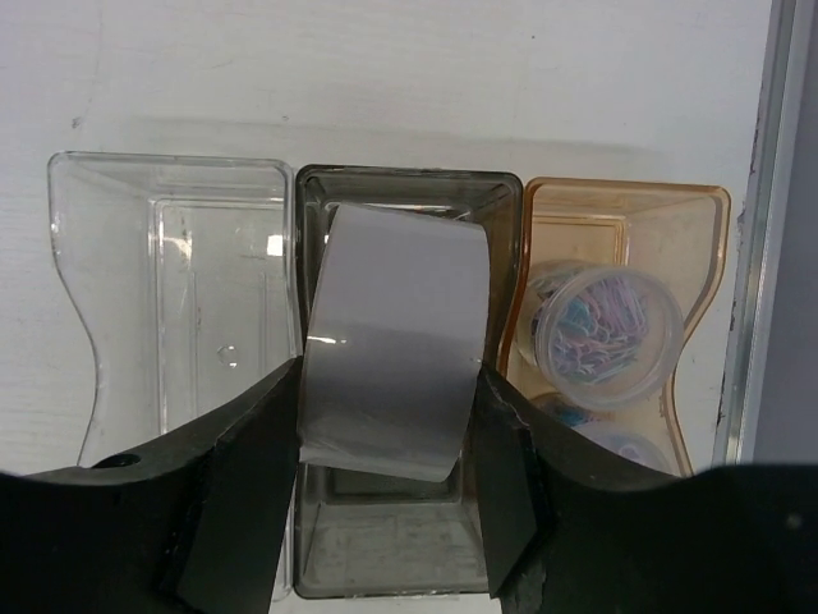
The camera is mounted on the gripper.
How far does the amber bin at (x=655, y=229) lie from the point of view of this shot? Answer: 22.4 cm.
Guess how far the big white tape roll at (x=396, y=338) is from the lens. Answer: 13.3 cm.
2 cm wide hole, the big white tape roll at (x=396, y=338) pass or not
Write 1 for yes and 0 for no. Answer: 0
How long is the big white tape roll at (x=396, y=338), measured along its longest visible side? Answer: 7.7 cm.
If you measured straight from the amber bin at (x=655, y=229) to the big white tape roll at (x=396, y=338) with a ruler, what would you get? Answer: 15.3 cm.
